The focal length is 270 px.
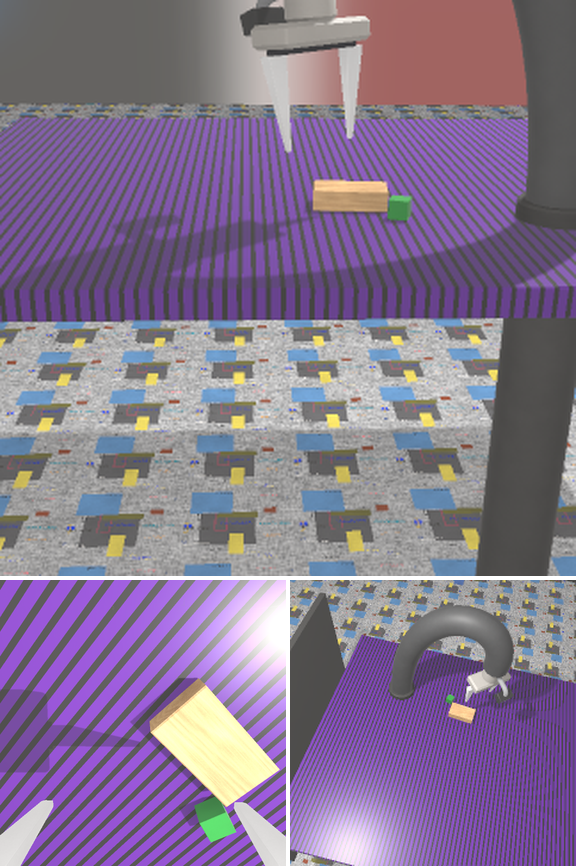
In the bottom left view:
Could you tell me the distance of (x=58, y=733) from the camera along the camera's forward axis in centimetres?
19.9

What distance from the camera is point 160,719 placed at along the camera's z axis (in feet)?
0.592

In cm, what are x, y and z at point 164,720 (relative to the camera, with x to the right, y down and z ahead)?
(1.4, -0.1, 17.2)

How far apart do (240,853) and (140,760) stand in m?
0.133

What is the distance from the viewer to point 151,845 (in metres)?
0.239

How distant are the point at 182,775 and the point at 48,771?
0.107 m

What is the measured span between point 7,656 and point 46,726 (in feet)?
0.178

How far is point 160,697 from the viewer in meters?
0.190

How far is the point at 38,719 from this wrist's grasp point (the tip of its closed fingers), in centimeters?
11.0

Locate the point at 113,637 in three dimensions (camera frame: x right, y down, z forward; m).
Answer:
(-0.020, -0.056, 0.175)

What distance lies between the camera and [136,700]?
0.191 meters

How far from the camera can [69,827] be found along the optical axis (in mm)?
231

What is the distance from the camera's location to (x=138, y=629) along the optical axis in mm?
174

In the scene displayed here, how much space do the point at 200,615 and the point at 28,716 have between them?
0.138 m

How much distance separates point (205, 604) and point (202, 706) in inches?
2.56

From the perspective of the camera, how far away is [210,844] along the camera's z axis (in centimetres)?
23.9

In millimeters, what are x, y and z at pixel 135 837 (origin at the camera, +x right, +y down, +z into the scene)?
(-7, 102, 236)

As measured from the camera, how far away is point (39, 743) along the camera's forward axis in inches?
7.94

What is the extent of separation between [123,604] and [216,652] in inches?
2.68
